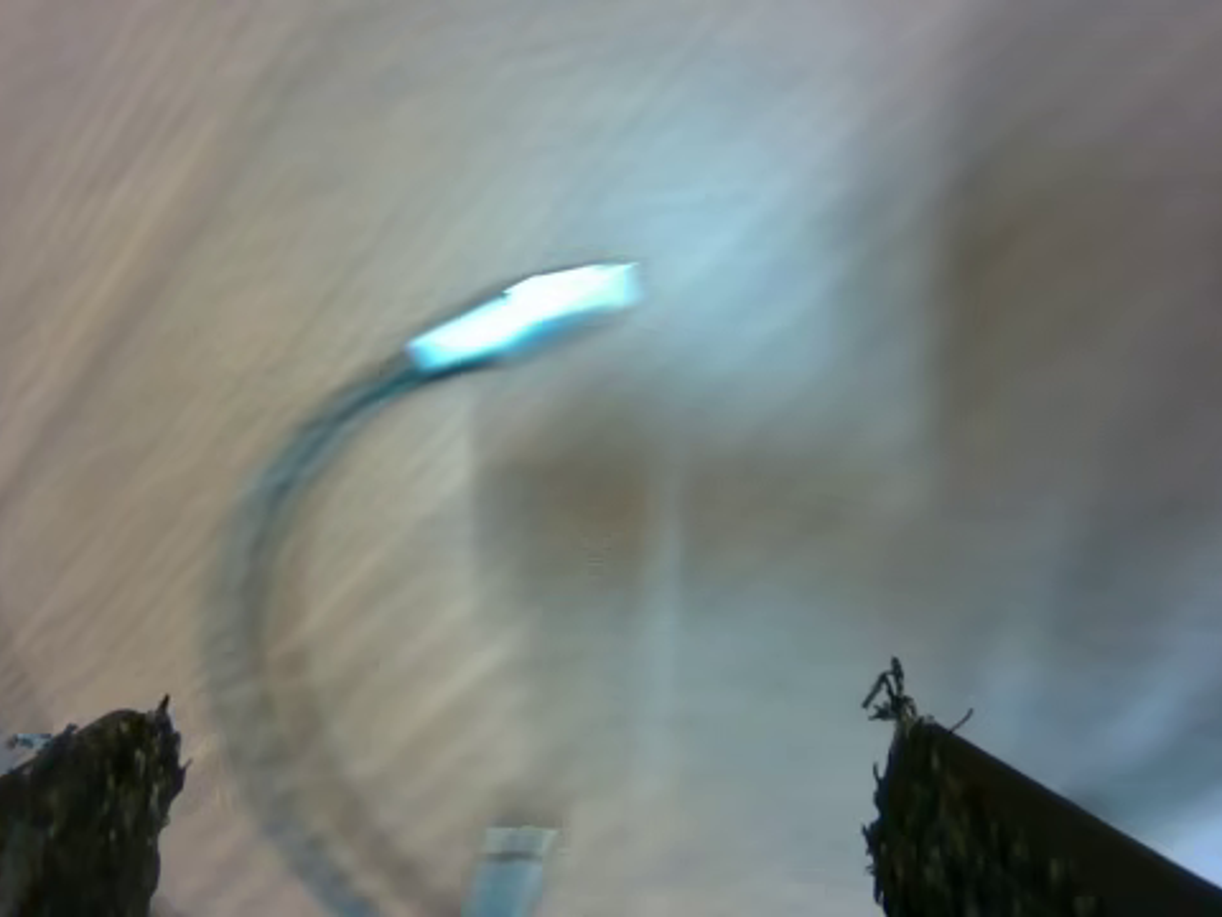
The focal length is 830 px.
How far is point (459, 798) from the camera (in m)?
0.18
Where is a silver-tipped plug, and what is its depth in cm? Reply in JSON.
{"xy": [561, 301], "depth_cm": 14.8}
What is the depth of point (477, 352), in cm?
15.5
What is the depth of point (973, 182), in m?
0.12
